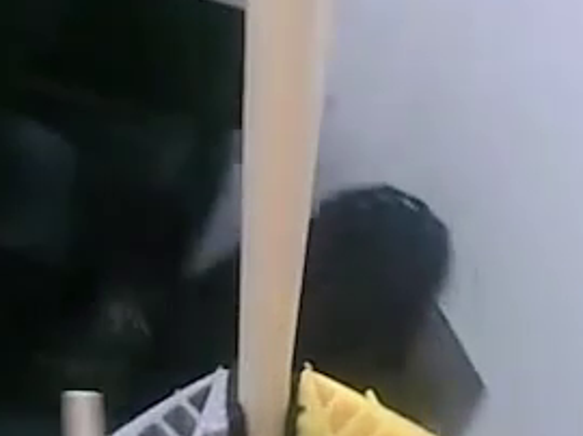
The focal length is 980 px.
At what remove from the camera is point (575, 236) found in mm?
891

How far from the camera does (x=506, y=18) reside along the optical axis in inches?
39.02

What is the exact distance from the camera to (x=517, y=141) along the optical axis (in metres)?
0.97

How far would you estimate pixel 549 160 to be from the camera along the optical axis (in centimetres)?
92.6

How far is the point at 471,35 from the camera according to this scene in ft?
3.38

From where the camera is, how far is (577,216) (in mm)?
891

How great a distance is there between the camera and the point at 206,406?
0.402ft

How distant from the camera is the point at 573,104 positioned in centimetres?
90.7
